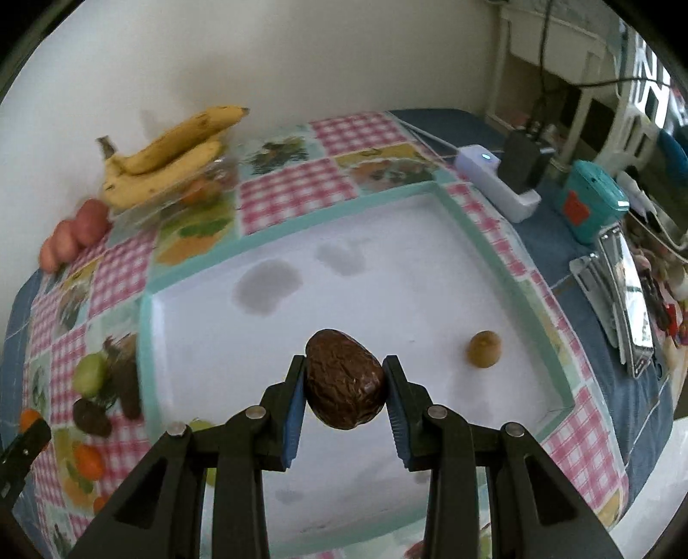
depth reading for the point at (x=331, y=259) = 9 in
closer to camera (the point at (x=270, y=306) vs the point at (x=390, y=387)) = the point at (x=390, y=387)
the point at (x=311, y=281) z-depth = 8 in
